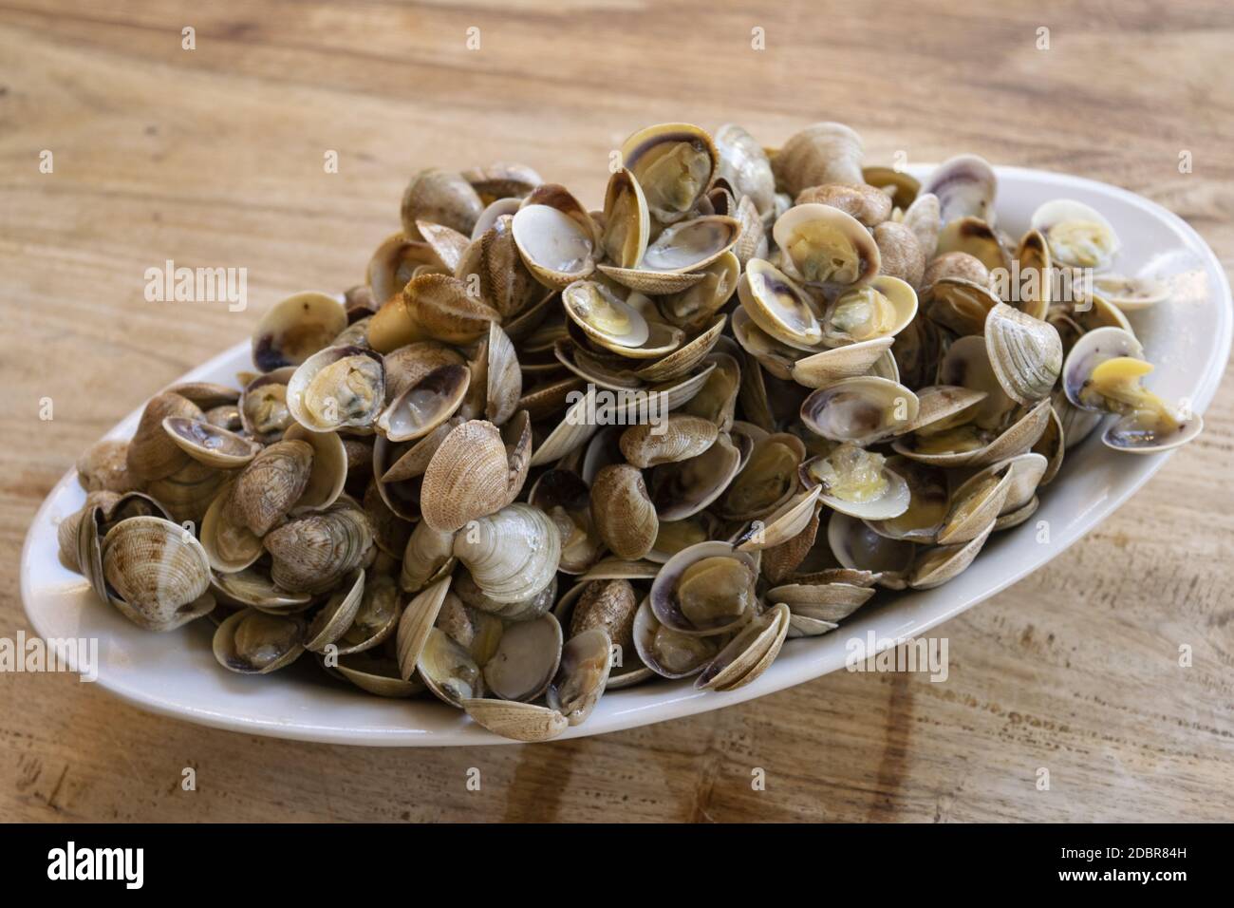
In camera coordinates, the clam at pixel (1123,393) has a depth of 48.3 centimeters.
Measured from the camera, the closer of the spot at (1130,228) and the spot at (242,651) is the spot at (242,651).
The open clam shell at pixel (860,409) appears at a camera distance of 46.7 centimeters.
The spot at (1057,467) lies at roughly 48.3 centimeters from the camera.
The 3D distance between the open clam shell at pixel (860,409) and the clam at pixel (1123,393) comes to 7.6 centimeters.
The 3D distance between the spot at (1057,467) and the spot at (1130,228) comes to 9.6 centimeters.
Judging by eye, the spot at (563,443) is 46.0 centimeters from the camera.
